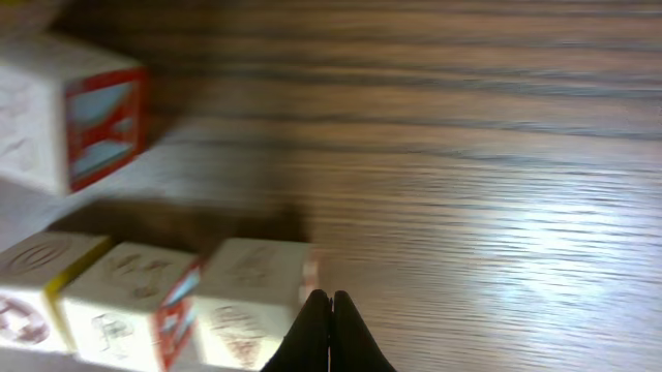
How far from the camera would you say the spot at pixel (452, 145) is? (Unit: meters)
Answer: 0.094
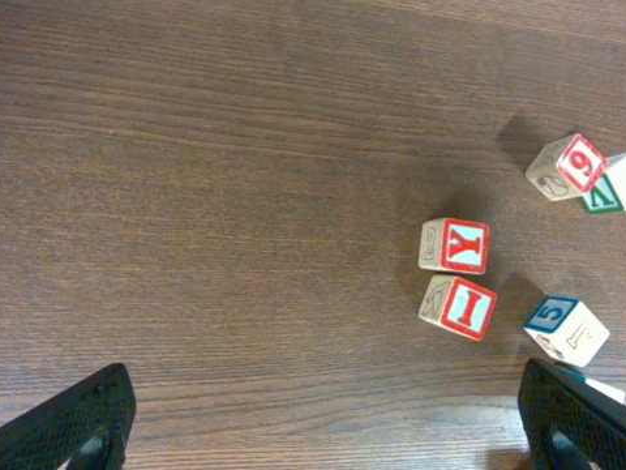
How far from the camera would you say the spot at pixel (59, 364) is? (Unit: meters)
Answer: 0.235
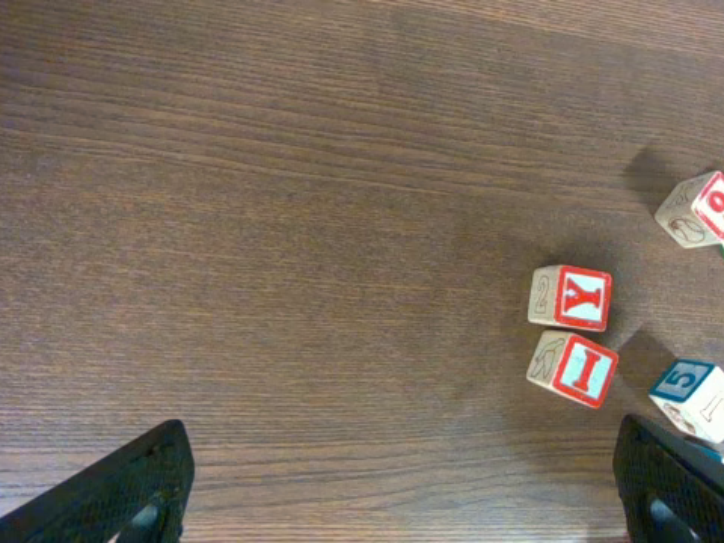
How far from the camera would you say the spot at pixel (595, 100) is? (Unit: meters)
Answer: 0.281
